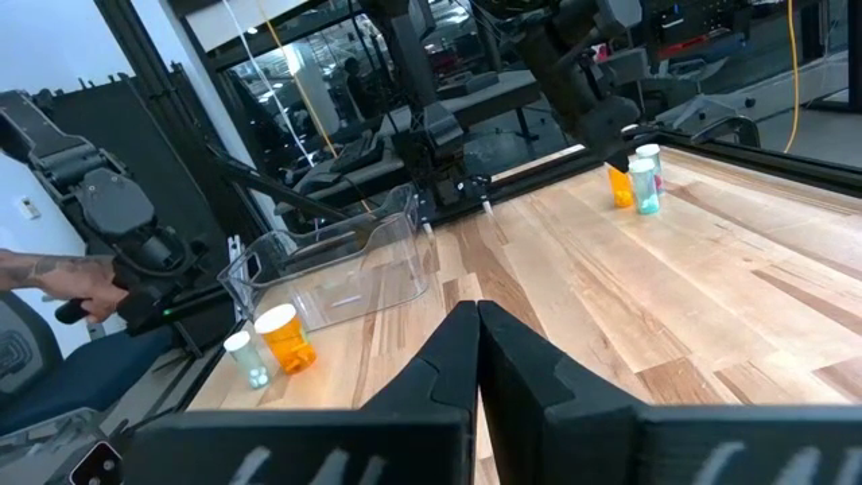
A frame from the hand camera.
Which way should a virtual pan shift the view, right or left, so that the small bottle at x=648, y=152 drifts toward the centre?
Right.
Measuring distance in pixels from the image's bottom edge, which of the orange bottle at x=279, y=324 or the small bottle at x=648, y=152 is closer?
The orange bottle.
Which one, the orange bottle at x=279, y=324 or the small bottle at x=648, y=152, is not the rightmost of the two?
The orange bottle.
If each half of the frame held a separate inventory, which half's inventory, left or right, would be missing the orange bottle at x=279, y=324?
Right.
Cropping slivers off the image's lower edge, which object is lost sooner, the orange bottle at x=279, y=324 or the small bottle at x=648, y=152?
The orange bottle.
